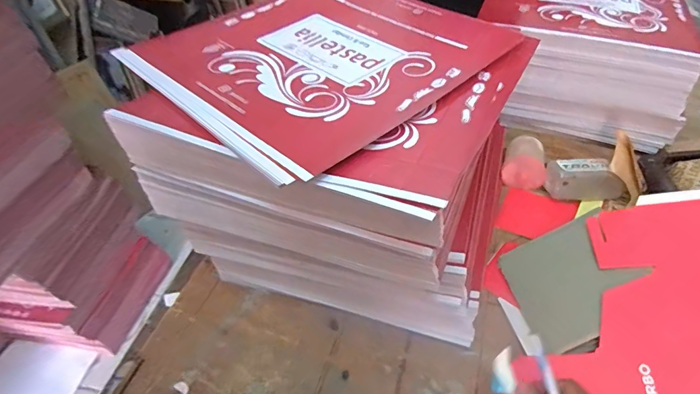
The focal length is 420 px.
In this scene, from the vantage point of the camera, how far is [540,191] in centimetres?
62.7

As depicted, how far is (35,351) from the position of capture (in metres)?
1.399

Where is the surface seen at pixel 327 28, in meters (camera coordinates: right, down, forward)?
(-0.024, -0.208, 0.522)

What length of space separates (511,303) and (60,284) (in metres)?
1.130

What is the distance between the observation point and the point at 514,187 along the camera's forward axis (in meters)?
0.632

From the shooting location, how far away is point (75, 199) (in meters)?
1.197

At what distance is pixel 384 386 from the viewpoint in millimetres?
457

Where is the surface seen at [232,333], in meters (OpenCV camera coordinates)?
(-0.129, 0.153, 0.506)

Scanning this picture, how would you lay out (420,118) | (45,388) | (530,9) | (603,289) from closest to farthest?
(420,118), (603,289), (530,9), (45,388)

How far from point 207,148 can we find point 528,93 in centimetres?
49.6

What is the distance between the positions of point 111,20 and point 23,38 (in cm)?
89.9

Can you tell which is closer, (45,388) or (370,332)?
(370,332)

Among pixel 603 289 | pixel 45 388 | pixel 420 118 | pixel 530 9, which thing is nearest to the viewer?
pixel 420 118

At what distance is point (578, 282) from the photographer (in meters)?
0.474

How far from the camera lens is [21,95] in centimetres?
94.1

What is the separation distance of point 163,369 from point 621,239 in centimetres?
56.0

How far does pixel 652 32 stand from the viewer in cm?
57.8

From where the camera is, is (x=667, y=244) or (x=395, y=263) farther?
(x=667, y=244)

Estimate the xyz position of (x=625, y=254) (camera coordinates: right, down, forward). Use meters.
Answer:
(0.336, 0.070, 0.482)

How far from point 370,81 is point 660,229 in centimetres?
39.8

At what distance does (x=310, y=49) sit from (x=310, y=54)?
0.011 m

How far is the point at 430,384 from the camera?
0.451 metres

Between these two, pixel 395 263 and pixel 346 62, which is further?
pixel 346 62
